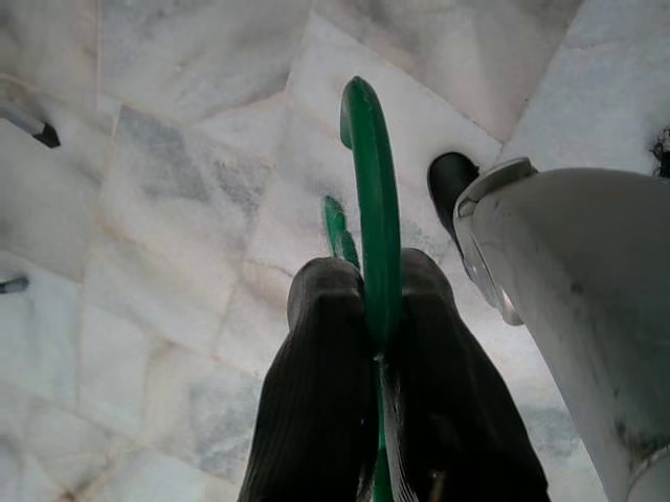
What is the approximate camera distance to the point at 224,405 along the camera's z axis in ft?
2.53

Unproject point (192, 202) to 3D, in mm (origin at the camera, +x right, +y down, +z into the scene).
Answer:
(-232, -79, 680)

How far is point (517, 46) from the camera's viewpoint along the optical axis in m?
0.53

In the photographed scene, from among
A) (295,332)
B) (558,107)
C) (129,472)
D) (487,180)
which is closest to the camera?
(295,332)

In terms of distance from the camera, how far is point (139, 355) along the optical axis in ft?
2.60

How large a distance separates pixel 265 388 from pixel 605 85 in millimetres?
620

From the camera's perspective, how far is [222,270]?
70.0 cm

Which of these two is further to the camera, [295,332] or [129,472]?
[129,472]

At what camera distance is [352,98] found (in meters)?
0.08

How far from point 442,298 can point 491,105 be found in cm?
55.4

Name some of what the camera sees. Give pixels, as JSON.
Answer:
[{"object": "green hanger", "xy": [371, 199]}]

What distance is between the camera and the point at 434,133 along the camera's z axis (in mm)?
576

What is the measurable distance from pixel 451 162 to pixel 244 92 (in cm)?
31.4

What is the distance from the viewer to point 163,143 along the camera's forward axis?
0.67 metres

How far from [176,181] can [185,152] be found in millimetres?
50

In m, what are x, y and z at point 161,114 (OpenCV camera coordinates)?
(-0.270, -0.212, 0.653)

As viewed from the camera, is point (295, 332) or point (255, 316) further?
point (255, 316)

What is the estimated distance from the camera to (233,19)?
594mm
